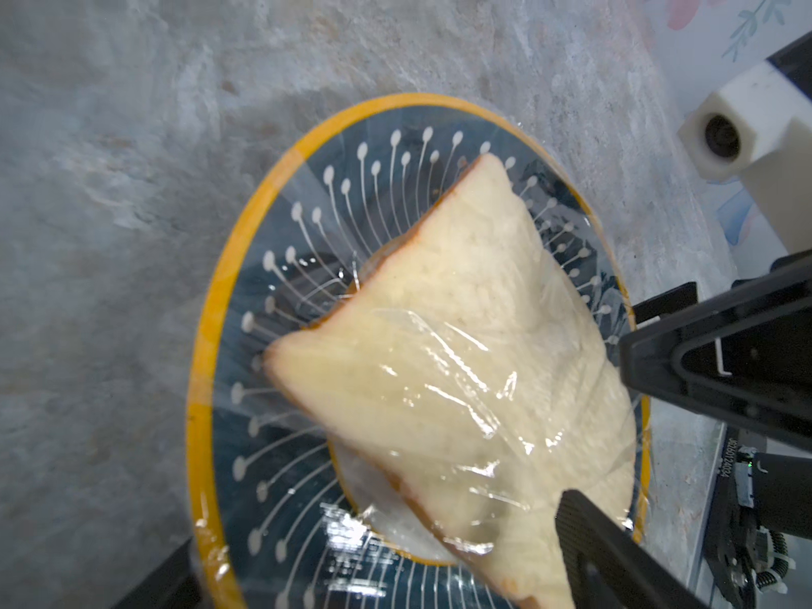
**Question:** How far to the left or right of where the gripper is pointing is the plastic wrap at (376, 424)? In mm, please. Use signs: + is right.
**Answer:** -9

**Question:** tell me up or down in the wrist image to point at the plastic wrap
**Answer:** up

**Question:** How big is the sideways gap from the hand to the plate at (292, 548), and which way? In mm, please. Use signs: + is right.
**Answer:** -30

